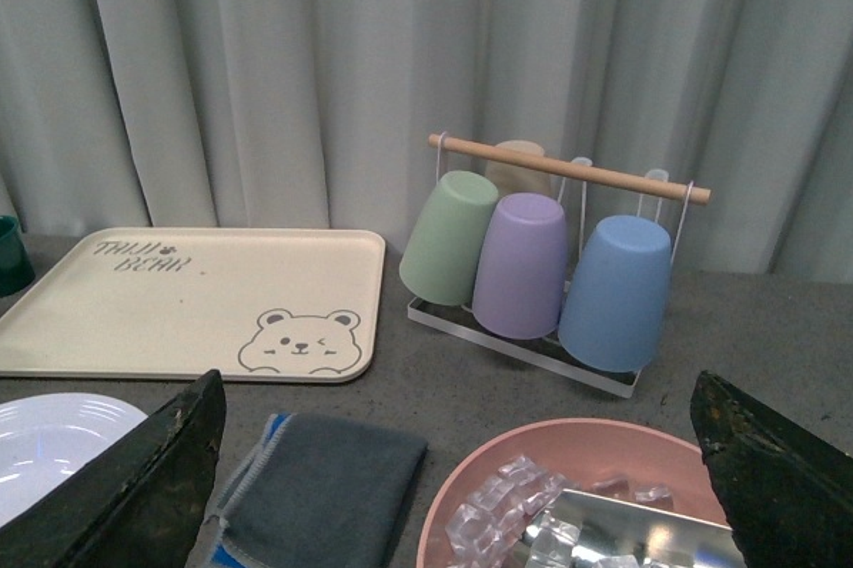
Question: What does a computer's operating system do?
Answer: It manages the computer's hardware and lets programs run on it.

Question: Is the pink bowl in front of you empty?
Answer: No, it has things in it.

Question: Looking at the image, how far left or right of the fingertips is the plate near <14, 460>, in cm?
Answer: 29.3 centimeters to the left.

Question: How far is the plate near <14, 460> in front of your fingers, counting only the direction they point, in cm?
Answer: 20.8 centimeters.

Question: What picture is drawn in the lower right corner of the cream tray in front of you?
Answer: It is a line drawing of a winking bear.

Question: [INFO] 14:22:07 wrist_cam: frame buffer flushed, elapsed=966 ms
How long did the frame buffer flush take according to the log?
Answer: 966 ms

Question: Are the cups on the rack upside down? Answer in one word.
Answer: Yes

